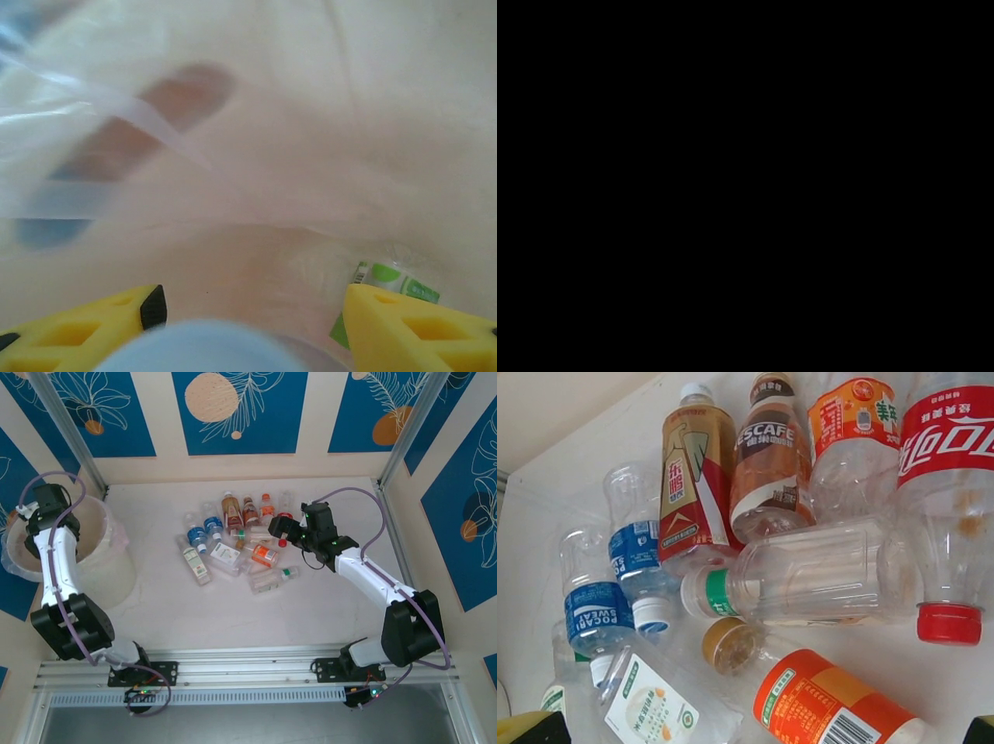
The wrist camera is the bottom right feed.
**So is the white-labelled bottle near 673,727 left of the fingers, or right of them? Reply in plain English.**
To center on the white-labelled bottle near 673,727, the arm must translate left.

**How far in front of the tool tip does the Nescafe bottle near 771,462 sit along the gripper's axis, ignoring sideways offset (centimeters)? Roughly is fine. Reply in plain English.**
The forward distance from the fingertips along the tool axis to the Nescafe bottle near 771,462 is 21 cm.

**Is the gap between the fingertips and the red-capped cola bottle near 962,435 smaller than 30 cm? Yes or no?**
Yes.

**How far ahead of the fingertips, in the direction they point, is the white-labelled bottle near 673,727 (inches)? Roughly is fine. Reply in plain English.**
Depth-wise, along the approach, the white-labelled bottle near 673,727 lies in front of the fingers by 5 in.

